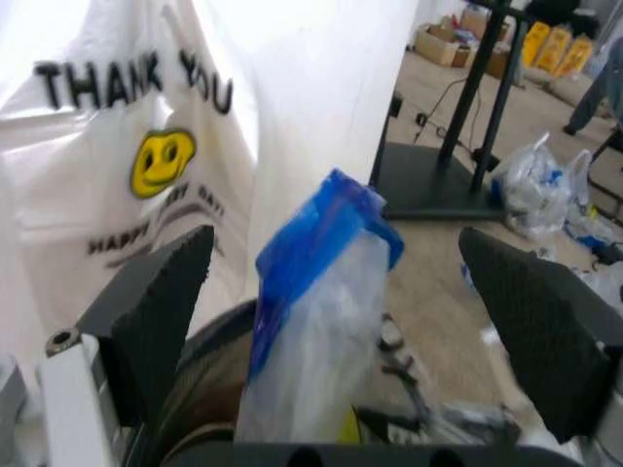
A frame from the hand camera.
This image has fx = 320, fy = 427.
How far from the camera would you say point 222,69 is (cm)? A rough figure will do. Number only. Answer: 35
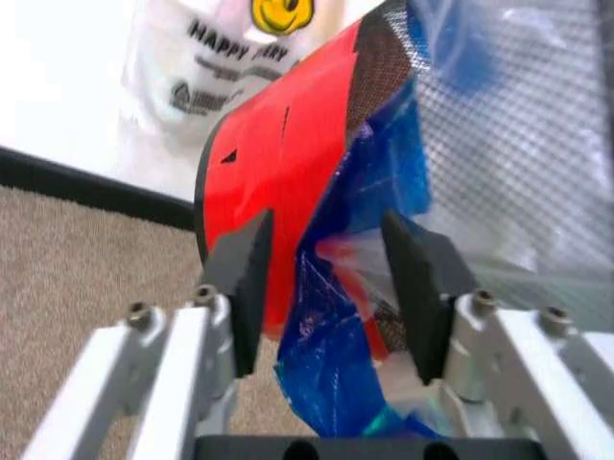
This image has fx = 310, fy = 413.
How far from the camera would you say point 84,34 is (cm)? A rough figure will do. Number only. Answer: 36
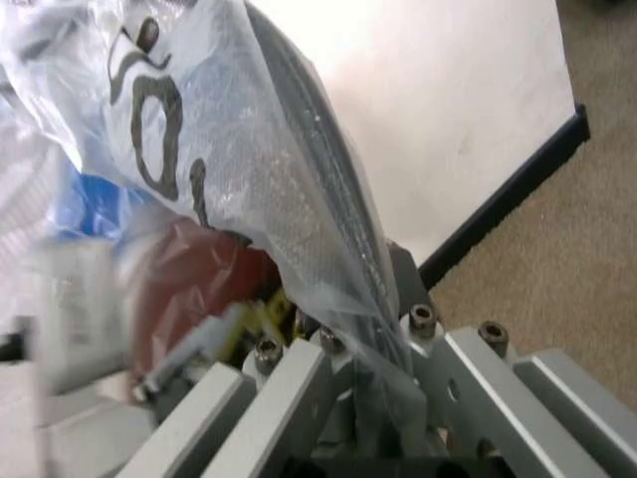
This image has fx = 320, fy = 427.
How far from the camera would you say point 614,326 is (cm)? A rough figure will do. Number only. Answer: 42
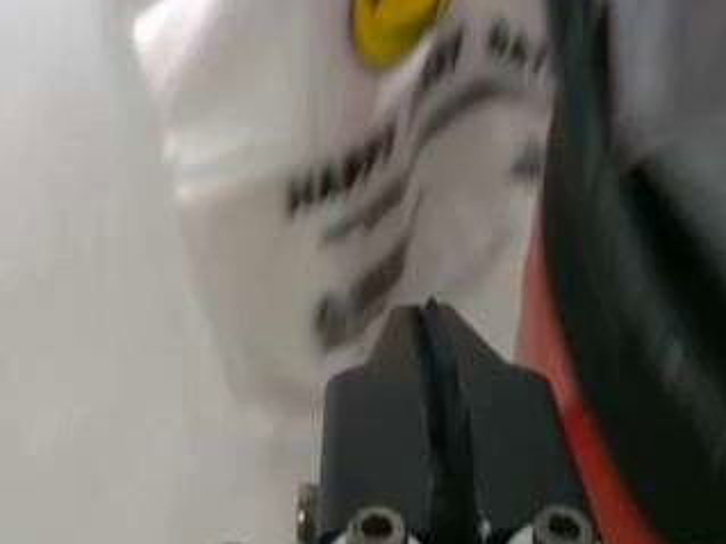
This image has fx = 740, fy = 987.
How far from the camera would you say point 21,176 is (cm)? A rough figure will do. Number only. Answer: 39
